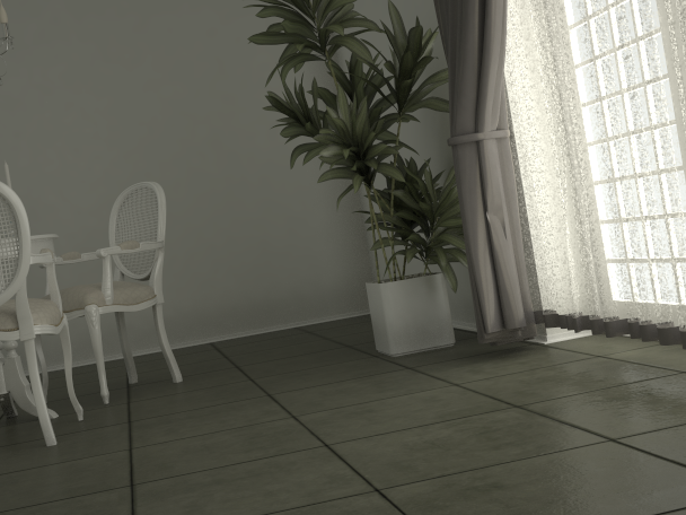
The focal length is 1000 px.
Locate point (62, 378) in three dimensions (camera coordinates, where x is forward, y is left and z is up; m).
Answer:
(6.19, 1.75, -0.76)

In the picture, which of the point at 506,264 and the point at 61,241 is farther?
the point at 61,241

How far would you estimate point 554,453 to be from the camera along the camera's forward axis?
98.4 inches

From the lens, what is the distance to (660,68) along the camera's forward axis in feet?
10.0

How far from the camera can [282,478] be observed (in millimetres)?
2685

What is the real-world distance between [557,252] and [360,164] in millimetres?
1084

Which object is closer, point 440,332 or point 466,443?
point 466,443

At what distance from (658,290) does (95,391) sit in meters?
3.15

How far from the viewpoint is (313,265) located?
7250 millimetres

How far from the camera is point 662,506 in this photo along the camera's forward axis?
77.5 inches

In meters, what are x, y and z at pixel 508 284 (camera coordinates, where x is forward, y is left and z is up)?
(4.15, -0.68, -0.11)

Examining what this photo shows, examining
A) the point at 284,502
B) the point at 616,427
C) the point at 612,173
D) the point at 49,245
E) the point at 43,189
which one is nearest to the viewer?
the point at 284,502

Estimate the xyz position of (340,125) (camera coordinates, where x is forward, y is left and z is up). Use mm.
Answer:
(4616, 14, 611)

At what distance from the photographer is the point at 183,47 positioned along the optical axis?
278 inches

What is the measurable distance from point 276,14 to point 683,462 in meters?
3.01

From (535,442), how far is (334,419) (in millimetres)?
933

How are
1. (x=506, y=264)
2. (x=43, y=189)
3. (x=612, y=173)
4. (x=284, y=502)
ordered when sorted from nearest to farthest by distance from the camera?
(x=284, y=502) < (x=612, y=173) < (x=506, y=264) < (x=43, y=189)

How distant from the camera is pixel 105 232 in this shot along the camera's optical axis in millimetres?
6930

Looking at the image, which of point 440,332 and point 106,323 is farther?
point 106,323

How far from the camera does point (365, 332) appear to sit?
19.9 ft

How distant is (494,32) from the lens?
3.89 meters

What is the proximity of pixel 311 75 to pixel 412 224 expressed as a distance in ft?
8.12

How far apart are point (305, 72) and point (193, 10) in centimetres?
92
